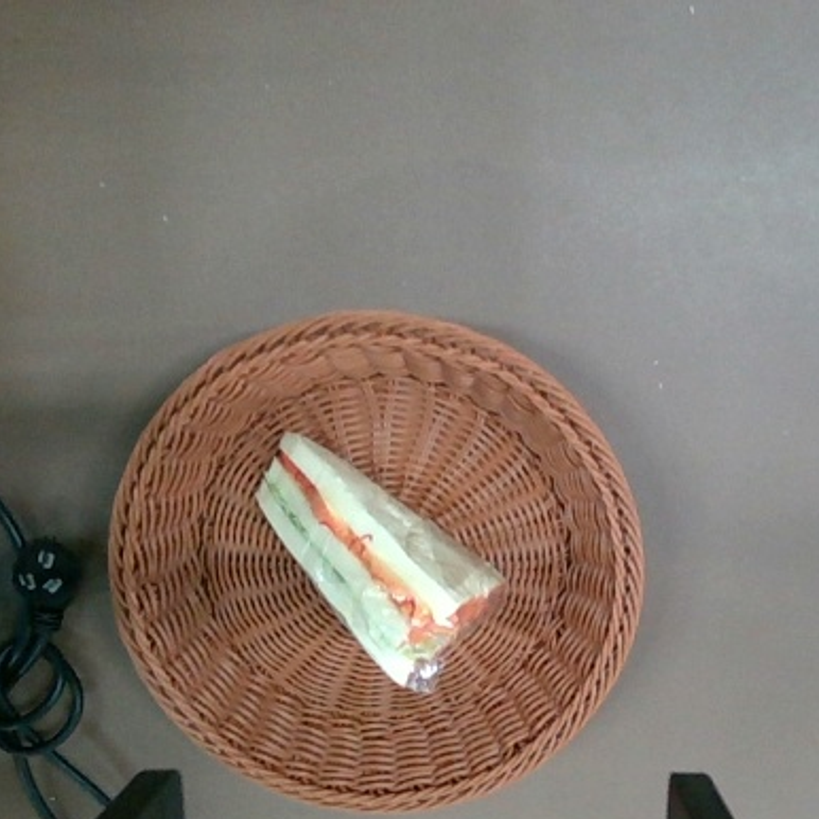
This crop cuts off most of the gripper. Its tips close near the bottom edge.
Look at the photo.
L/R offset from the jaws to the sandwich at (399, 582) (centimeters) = left by 3.2
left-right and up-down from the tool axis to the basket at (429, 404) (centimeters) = left by 2.2 and up by 6.6
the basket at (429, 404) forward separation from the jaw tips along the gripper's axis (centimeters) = 31.9
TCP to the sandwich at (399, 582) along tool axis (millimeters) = 235
